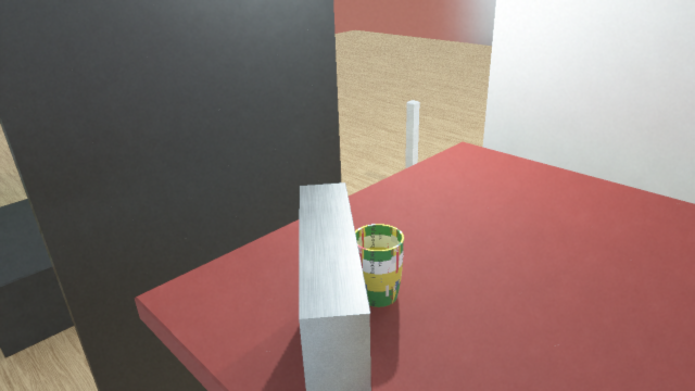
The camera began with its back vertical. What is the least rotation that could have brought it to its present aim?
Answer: 27 deg.
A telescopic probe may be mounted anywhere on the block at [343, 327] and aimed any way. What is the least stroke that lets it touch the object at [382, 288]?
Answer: 0.7 centimetres.
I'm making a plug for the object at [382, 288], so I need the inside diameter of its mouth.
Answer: 4.6 centimetres.
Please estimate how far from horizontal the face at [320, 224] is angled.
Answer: 0 deg.
